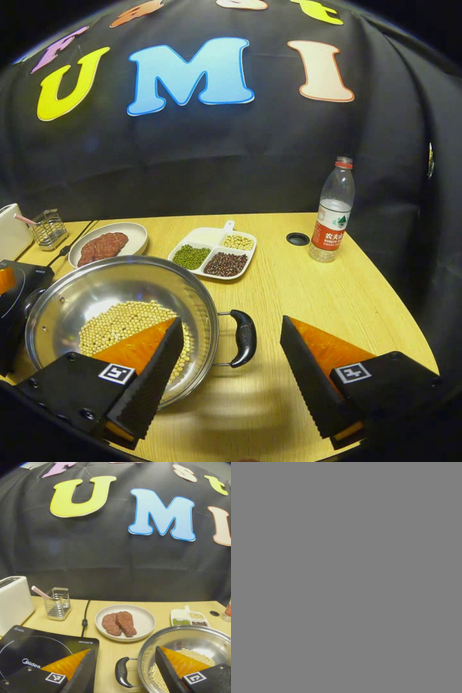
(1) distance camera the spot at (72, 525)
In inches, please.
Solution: 21.9 in
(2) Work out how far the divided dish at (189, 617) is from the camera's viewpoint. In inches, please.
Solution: 16.4 in
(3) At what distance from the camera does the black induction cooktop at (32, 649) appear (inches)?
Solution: 8.0 in
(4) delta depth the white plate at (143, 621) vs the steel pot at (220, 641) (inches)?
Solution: 8.3 in
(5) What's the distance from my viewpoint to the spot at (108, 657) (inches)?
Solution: 10.5 in
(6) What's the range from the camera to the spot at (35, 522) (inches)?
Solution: 20.9 in
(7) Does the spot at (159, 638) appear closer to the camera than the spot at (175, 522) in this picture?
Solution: yes
